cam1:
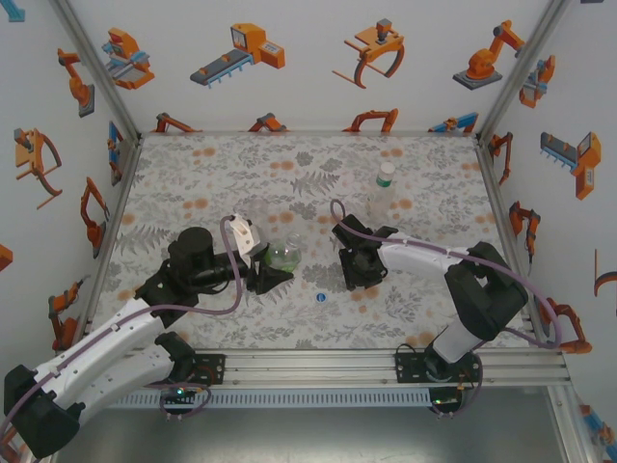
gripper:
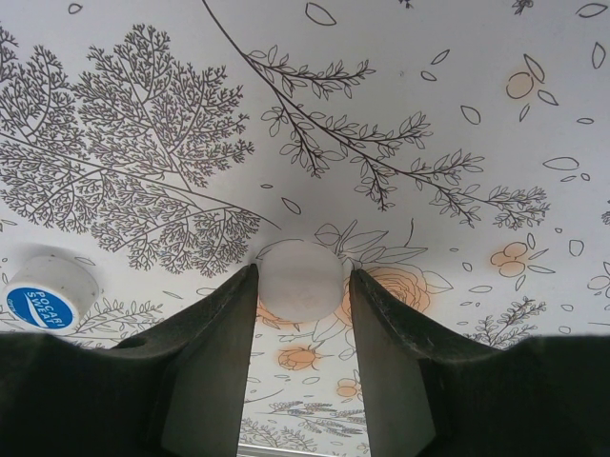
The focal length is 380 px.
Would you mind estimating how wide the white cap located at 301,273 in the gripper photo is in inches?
1.3 in
